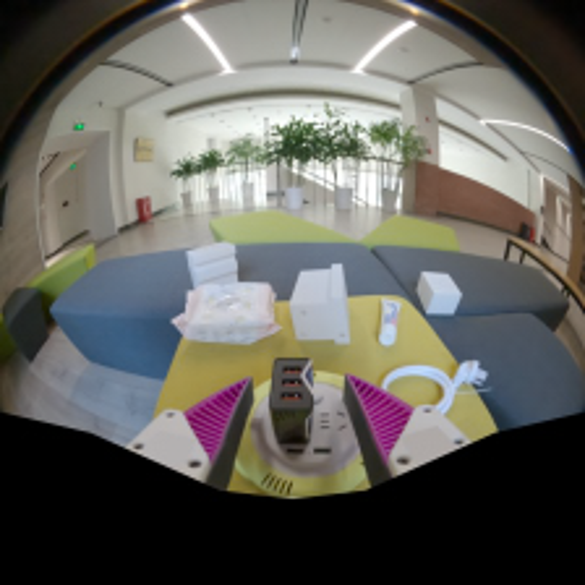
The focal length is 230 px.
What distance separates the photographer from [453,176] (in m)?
3.56

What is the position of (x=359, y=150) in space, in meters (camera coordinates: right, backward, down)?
(1.176, -3.366, -2.520)

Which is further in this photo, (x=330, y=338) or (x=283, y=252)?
(x=283, y=252)

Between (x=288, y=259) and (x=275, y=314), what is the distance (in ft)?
1.18

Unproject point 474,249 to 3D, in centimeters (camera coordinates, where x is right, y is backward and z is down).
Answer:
(242.5, -228.2, -56.9)

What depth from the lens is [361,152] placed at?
3.40 meters

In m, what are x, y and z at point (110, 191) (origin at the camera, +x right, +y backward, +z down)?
(-3.585, -3.019, -1.970)

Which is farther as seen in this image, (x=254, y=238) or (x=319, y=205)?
(x=319, y=205)

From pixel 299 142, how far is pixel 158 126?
4112 mm

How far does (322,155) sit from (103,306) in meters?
3.94

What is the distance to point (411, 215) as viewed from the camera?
12.629ft

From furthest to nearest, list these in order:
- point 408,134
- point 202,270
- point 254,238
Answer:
point 408,134
point 254,238
point 202,270

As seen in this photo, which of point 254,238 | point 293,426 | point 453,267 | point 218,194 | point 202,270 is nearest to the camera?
point 293,426

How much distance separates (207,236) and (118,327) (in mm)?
2319

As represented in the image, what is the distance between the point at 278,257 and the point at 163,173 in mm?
5968

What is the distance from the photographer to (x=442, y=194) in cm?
378.9

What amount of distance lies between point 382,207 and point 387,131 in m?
1.61

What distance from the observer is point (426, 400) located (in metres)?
0.22

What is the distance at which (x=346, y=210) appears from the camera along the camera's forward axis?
3.82 meters

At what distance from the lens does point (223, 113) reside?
487.1cm

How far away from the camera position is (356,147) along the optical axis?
10.902 feet

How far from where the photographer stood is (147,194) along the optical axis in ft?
13.83

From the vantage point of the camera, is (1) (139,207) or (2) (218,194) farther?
(2) (218,194)
